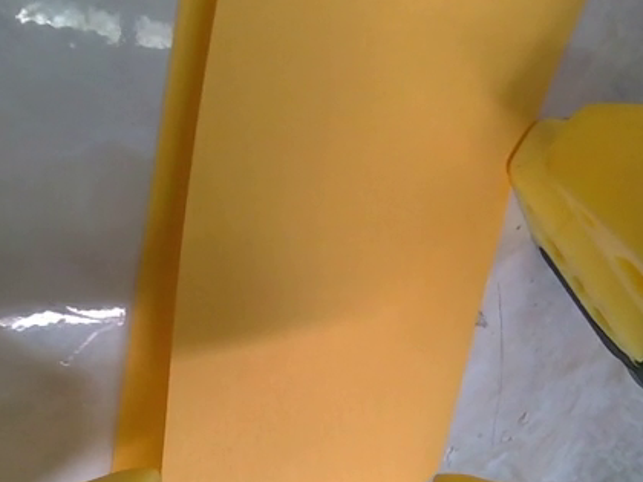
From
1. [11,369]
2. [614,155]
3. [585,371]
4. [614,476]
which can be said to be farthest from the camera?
[614,476]

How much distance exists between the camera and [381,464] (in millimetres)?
164

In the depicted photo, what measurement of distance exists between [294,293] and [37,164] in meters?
0.05

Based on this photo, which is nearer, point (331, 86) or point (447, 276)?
point (331, 86)

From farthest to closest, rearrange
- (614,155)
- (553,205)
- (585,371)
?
1. (585,371)
2. (553,205)
3. (614,155)

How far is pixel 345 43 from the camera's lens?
0.10 m

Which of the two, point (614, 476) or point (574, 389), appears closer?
point (574, 389)

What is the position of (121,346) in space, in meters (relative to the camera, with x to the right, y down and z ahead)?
(-0.031, 0.016, 0.092)

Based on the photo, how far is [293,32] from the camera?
0.09m

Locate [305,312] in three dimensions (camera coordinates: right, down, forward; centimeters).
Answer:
(-0.3, 1.4, 11.7)

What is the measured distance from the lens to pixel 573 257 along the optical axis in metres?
0.14

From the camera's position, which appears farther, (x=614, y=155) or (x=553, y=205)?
(x=553, y=205)

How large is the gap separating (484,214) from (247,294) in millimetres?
69

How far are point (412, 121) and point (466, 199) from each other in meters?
0.03

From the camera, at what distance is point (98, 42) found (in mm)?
73

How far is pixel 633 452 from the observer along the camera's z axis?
391 mm

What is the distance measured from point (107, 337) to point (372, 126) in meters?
0.06

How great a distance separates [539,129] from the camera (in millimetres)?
140

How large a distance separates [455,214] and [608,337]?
0.06 meters

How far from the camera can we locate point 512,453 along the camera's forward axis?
233mm

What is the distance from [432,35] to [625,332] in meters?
0.08

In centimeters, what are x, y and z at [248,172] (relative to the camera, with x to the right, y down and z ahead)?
(-1.2, -1.1, 9.6)

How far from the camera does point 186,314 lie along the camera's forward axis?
0.320 feet
